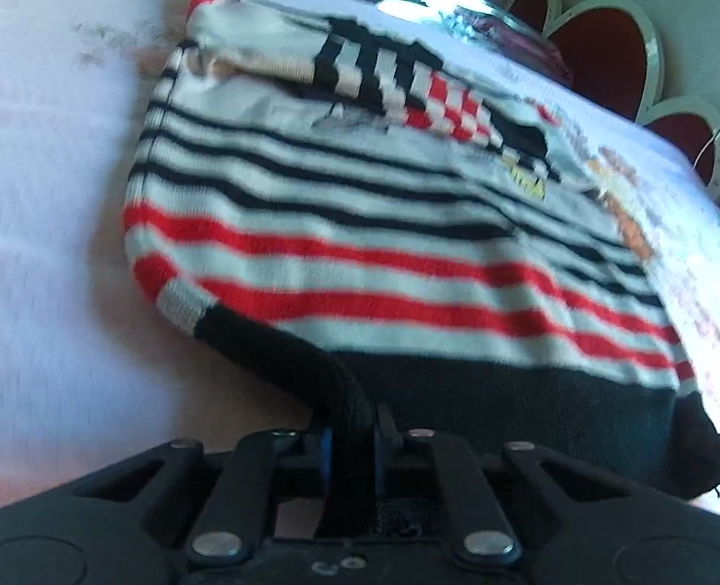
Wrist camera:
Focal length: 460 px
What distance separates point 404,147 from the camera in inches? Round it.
12 inches

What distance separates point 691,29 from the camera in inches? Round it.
43 inches

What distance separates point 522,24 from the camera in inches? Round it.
50 inches

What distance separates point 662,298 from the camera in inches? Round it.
15 inches

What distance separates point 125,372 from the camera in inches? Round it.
5 inches

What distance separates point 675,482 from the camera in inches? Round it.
9 inches

